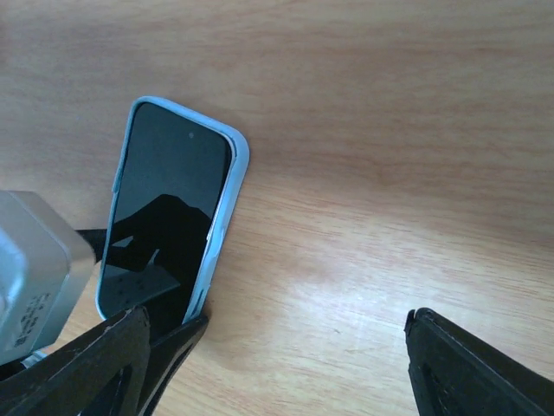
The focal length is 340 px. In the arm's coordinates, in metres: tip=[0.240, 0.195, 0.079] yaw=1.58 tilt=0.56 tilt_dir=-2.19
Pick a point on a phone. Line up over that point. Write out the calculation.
Phone: pixel (183, 162)
Where the gripper would land: (345, 261)
Gap right in the image ≈ -0.085 m
Gap up in the image ≈ 0.045 m
Image right, in the arm's axes = (cos(yaw), sin(yaw)) = (cos(1.58), sin(1.58)) = (-0.009, 1.000)
Image up, in the arm's axes = (-sin(yaw), cos(yaw)) = (-1.000, -0.009)
Move = gap right × image right + gap up × image up = -0.085 × (-0.009, 1.000) + 0.045 × (-1.000, -0.009) = (-0.044, -0.085) m
Goal = tip + move = (0.240, 0.195) + (-0.044, -0.085) = (0.196, 0.110) m
Length of the move = √((-0.044)² + (-0.085)²) = 0.096 m
Lined up to begin with (within 0.02 m)? 0.096 ≥ 0.02, so no
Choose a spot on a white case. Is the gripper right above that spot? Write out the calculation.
White case: pixel (235, 139)
Where the gripper would land: (345, 261)
Gap right in the image ≈ -0.053 m
Gap up in the image ≈ 0.056 m
Image right, in the arm's axes = (cos(yaw), sin(yaw)) = (cos(1.58), sin(1.58)) = (-0.009, 1.000)
Image up, in the arm's axes = (-sin(yaw), cos(yaw)) = (-1.000, -0.009)
Move = gap right × image right + gap up × image up = -0.053 × (-0.009, 1.000) + 0.056 × (-1.000, -0.009) = (-0.056, -0.054) m
Goal = tip + move = (0.240, 0.195) + (-0.056, -0.054) = (0.184, 0.141) m
Length of the move = √((-0.056)² + (-0.054)²) = 0.078 m
Lined up (within 0.02 m)? 0.078 ≥ 0.02, so no
